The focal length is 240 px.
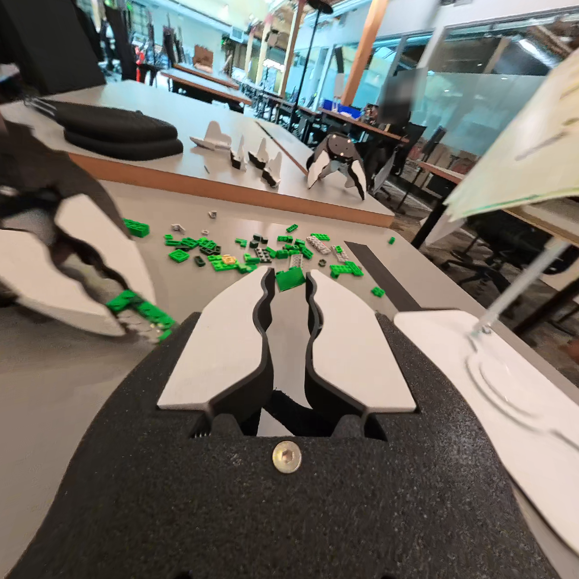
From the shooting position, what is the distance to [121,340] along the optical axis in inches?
7.31

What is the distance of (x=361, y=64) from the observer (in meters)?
4.072

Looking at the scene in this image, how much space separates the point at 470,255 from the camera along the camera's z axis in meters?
2.837

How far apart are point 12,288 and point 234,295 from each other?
0.134 m

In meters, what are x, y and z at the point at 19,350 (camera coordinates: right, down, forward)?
(-0.179, 0.041, 0.161)

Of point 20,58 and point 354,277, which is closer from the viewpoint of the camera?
point 354,277

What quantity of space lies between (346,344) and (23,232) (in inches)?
7.66

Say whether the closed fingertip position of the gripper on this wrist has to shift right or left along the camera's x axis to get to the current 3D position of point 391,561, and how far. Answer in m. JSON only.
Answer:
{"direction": "right", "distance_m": 0.016}

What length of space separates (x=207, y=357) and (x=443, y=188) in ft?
7.017

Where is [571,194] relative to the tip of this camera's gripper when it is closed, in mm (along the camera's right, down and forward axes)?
(177, -50, 9)

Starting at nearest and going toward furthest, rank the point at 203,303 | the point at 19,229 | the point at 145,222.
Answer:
the point at 19,229 → the point at 203,303 → the point at 145,222

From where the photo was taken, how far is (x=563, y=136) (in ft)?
0.611

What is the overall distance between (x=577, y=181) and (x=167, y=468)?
25.7cm

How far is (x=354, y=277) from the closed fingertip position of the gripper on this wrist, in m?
0.234

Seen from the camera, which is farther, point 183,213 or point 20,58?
point 20,58

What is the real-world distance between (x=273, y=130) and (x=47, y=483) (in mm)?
1371

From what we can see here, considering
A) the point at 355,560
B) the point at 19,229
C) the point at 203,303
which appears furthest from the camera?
the point at 203,303

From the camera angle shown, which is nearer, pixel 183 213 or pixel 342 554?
pixel 342 554

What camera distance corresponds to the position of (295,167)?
26.33 inches

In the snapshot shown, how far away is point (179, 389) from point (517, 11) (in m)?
5.599

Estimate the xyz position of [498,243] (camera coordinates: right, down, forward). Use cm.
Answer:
(124.0, -27.3, 144.4)

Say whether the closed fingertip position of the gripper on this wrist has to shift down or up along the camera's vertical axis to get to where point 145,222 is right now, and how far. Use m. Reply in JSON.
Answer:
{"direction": "up", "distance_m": 0.077}

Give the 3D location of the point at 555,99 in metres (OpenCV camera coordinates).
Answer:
(0.241, -0.172, 0.220)

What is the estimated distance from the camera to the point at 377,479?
46 millimetres

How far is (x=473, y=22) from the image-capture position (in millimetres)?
3613

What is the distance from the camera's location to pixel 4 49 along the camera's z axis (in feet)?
3.467

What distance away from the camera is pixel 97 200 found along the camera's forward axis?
0.172 m
